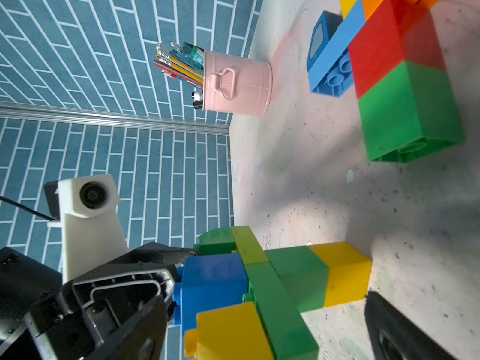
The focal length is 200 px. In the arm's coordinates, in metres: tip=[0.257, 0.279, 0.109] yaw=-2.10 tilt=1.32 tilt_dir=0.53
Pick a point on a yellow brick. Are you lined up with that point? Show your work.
Yellow brick: pixel (350, 265)
Spot straight below the gripper: (420, 278)
Gap right in the image ≈ -0.032 m
Gap up in the image ≈ -0.001 m
Image right, in the arm's axes = (cos(yaw), sin(yaw)) = (cos(-2.10), sin(-2.10)) = (-0.505, -0.863)
Image up, in the arm's axes = (-sin(yaw), cos(yaw)) = (0.863, -0.505)
Move = gap right × image right + gap up × image up = -0.032 × (-0.505, -0.863) + (-0.001) × (0.863, -0.505) = (0.015, 0.028) m
New position = tip + move = (0.257, 0.279) + (0.015, 0.028) = (0.272, 0.307) m
Distance to move = √(0.015² + 0.028²) = 0.032 m
Lined up (within 0.02 m)? 0.032 ≥ 0.02, so no
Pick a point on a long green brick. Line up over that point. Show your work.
Long green brick: pixel (290, 338)
Spot straight below the gripper: (420, 278)
Gap right in the image ≈ 0.012 m, after correcting for the viewing angle (in raw pixels, the point is left of the landing spot)
Gap up in the image ≈ -0.010 m
Image right, in the arm's axes = (cos(yaw), sin(yaw)) = (cos(-2.10), sin(-2.10)) = (-0.505, -0.863)
Image up, in the arm's axes = (-sin(yaw), cos(yaw)) = (0.863, -0.505)
Move = gap right × image right + gap up × image up = 0.012 × (-0.505, -0.863) + (-0.010) × (0.863, -0.505) = (-0.015, -0.005) m
New position = tip + move = (0.257, 0.279) + (-0.015, -0.005) = (0.242, 0.274) m
Distance to move = √((-0.015)² + (-0.005)²) = 0.016 m
Lined up to begin with (within 0.02 m)? 0.016 < 0.02, so yes
